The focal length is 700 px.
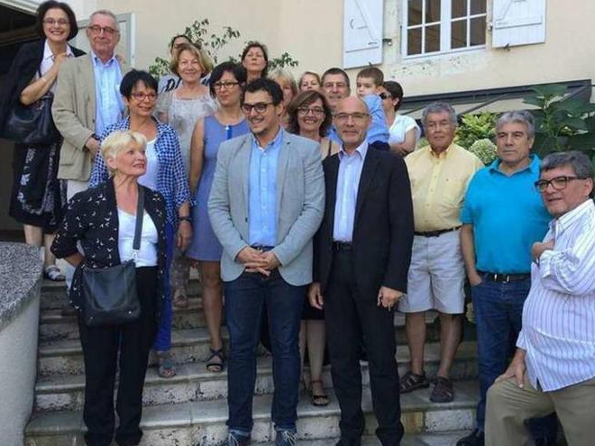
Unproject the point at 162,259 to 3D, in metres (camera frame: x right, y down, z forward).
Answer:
(-0.71, 0.19, 3.69)

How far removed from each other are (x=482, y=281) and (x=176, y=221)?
71.0 inches

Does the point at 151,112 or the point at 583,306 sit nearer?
the point at 583,306

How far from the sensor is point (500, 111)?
7.99 m

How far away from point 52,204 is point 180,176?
112 centimetres

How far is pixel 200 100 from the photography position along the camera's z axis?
466 centimetres

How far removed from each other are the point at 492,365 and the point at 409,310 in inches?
23.9

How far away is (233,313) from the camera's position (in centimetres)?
369

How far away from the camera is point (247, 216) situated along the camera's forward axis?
3709 millimetres

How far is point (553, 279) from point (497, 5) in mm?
5934

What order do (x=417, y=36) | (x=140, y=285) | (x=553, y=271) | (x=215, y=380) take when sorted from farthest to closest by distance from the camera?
1. (x=417, y=36)
2. (x=215, y=380)
3. (x=140, y=285)
4. (x=553, y=271)

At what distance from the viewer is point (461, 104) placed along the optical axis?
841 centimetres

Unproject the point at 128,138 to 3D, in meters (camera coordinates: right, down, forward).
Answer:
(-0.87, -0.44, 3.61)

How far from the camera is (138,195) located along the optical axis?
366 centimetres

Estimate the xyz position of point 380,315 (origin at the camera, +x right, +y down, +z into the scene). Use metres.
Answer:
(0.44, 0.49, 3.65)

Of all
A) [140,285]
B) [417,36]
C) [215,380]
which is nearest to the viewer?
[140,285]

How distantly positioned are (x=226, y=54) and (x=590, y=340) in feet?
23.1

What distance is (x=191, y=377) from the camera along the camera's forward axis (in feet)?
13.9

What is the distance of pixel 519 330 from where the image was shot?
12.5ft

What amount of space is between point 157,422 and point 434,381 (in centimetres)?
175

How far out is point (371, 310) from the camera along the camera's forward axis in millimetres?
3641

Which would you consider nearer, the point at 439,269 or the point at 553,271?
the point at 553,271

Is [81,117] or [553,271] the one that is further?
[81,117]
